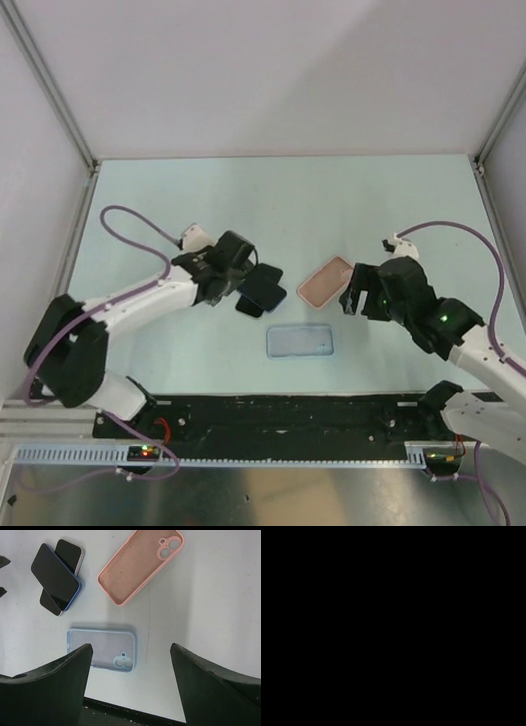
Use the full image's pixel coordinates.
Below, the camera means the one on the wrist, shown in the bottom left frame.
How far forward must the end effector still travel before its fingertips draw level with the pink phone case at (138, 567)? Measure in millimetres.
168 mm.
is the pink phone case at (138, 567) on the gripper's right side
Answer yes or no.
Yes.
